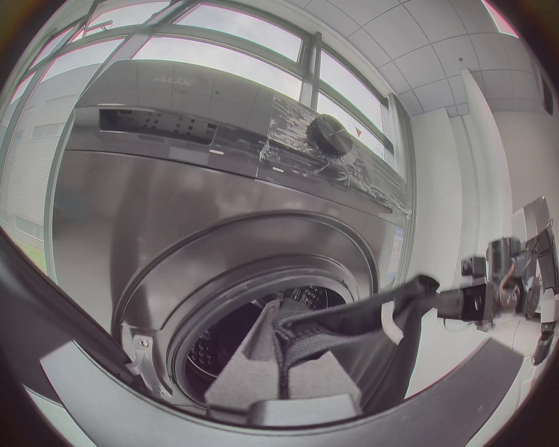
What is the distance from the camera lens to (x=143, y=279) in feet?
0.339

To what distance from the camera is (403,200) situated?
0.902 ft

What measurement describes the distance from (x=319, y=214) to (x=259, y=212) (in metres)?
0.073

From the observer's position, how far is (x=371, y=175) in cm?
21.1

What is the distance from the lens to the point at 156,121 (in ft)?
0.299

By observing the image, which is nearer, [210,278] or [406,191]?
[210,278]

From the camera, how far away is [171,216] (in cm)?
11.0

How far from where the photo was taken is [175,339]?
11.4 centimetres

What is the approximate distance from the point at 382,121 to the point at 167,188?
106.87 inches

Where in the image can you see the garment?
(344, 316)

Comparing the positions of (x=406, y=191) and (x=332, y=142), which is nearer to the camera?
(x=332, y=142)

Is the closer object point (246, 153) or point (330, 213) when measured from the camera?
point (246, 153)

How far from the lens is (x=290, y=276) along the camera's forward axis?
16.8 centimetres

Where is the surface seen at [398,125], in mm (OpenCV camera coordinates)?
(1640, -1345, 1520)

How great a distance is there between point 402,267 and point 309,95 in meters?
2.169

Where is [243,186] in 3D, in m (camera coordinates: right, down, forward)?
(-0.033, -0.033, 0.134)

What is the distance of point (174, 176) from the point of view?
0.353 ft

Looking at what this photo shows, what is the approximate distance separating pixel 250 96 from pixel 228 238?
0.147 meters
